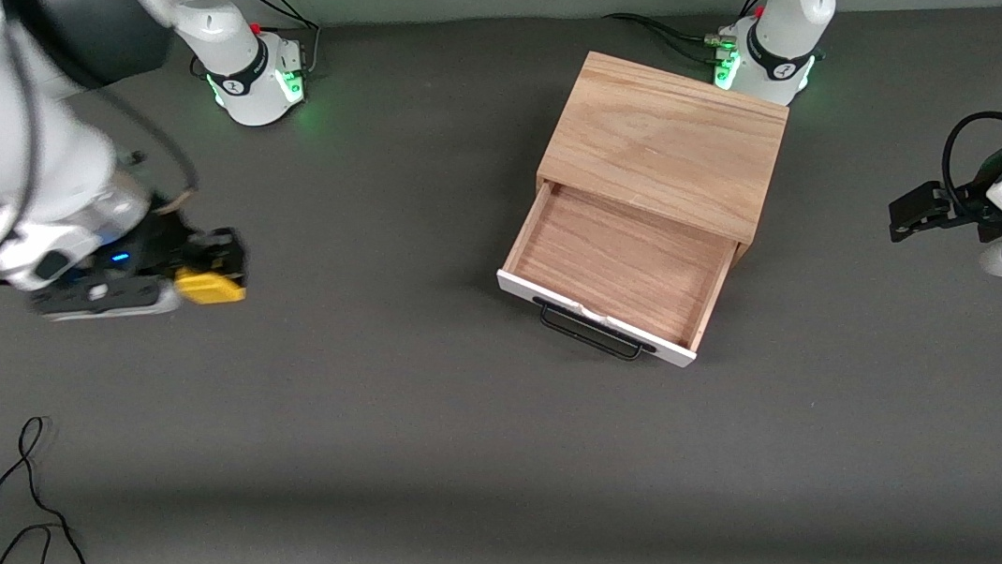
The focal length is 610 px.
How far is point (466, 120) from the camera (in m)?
1.241
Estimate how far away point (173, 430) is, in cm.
104.6
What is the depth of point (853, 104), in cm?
122.3
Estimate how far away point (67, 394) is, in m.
1.081
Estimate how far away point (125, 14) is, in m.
0.428
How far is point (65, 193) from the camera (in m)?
0.444
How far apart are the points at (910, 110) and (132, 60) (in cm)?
134.9
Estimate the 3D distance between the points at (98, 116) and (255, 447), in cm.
81.8
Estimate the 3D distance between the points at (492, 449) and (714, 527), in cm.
37.1
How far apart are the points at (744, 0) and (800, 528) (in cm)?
104.9
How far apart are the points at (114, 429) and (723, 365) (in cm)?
105.3
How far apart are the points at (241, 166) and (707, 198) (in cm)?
89.7
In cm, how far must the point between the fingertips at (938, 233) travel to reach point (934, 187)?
12.0
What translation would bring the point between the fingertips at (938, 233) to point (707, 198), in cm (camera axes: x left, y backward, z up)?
14.8, -28.0, 8.3
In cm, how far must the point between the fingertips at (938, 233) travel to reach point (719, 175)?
34.0
